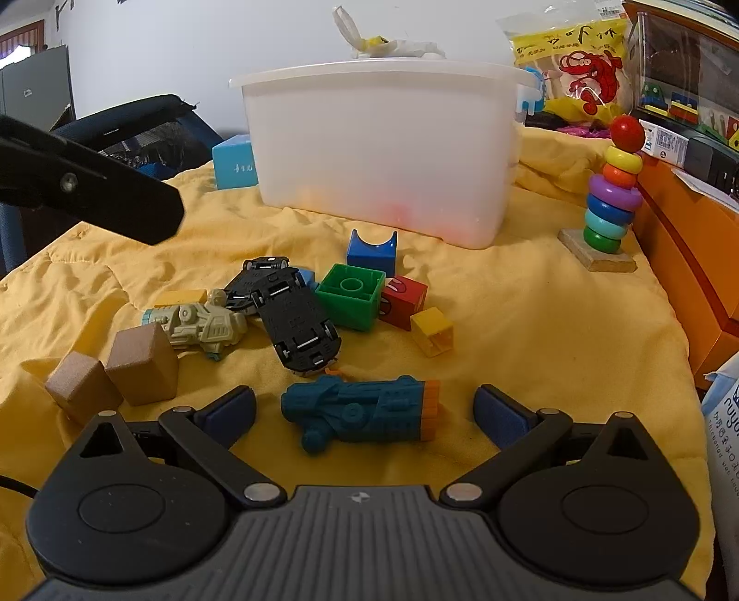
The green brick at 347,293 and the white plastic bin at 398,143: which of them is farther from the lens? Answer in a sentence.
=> The white plastic bin lies farther out.
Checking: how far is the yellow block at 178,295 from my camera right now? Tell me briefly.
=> Estimated at 19.6 cm.
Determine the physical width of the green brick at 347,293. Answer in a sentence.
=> I'd say 3.4 cm.
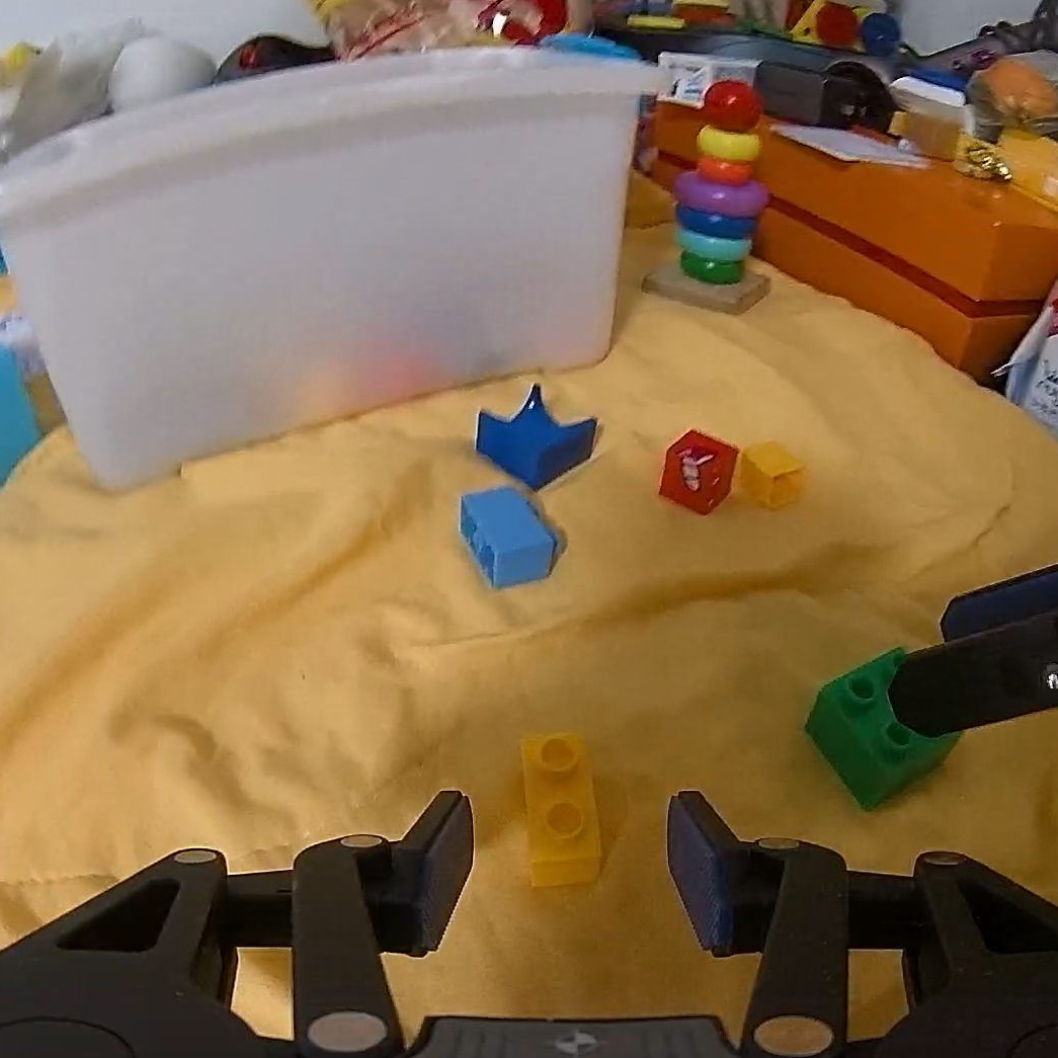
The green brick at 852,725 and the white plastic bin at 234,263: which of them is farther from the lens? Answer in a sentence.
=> The white plastic bin lies farther out.
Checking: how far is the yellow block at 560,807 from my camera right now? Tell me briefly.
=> Estimated at 16.8 cm.
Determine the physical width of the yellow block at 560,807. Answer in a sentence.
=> I'd say 1.6 cm.
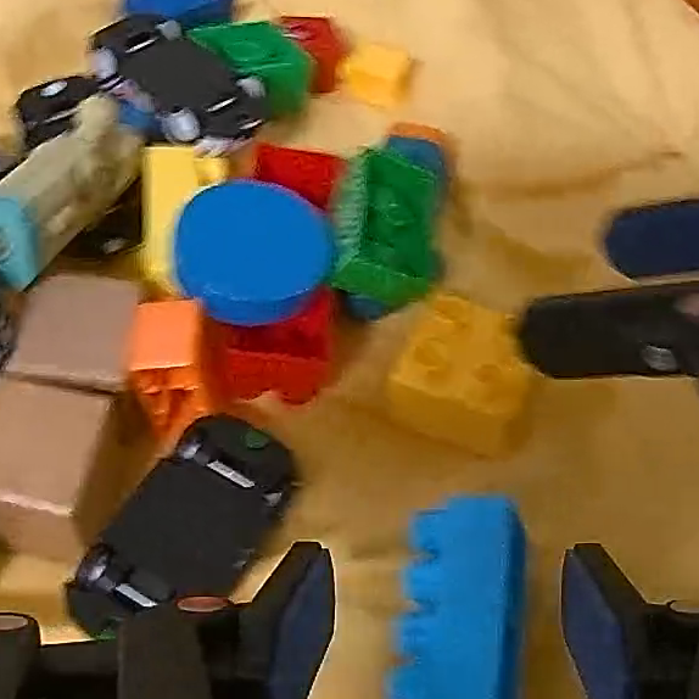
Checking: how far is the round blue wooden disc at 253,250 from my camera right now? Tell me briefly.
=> Estimated at 21.4 cm.
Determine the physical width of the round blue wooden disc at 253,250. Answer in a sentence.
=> I'd say 3.9 cm.
